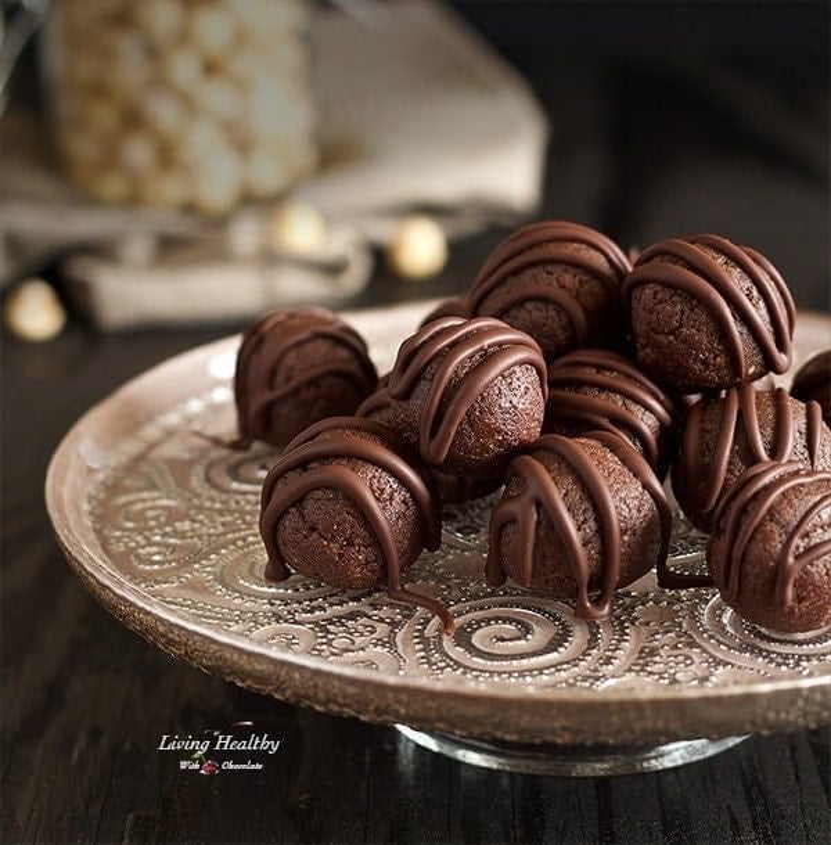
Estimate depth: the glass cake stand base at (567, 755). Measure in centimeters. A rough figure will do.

39cm

